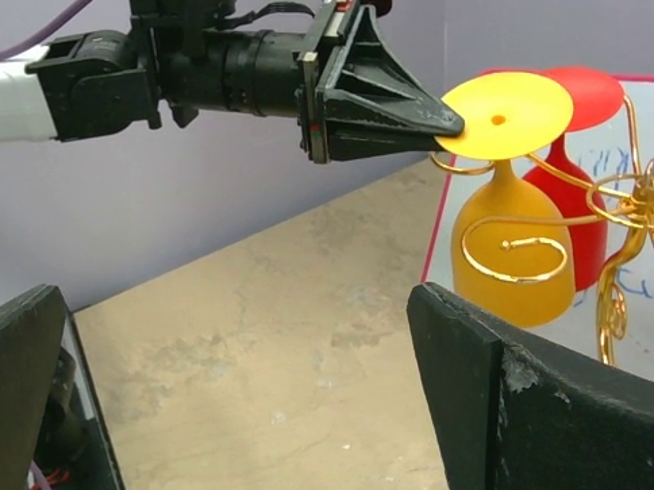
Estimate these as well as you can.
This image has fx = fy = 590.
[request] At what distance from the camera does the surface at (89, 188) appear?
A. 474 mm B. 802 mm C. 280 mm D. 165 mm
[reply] B
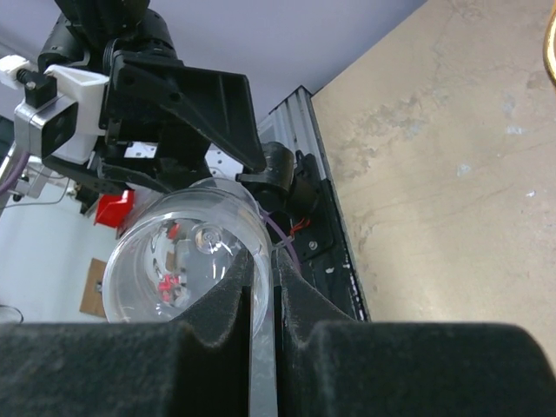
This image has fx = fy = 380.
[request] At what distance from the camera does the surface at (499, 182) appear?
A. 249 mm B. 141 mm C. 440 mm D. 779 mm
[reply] C
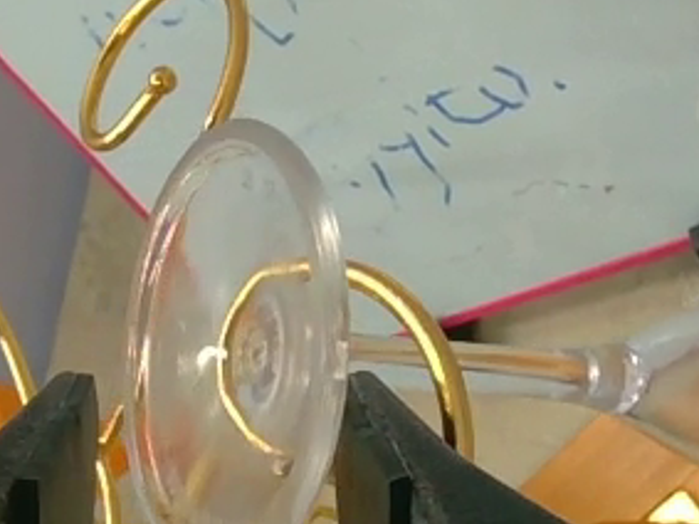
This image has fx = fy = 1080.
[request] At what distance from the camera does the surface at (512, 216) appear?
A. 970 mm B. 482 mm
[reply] B
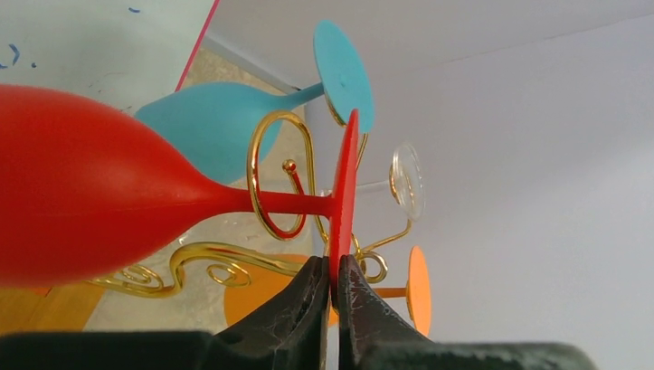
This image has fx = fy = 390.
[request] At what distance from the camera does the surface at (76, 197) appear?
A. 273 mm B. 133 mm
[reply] B
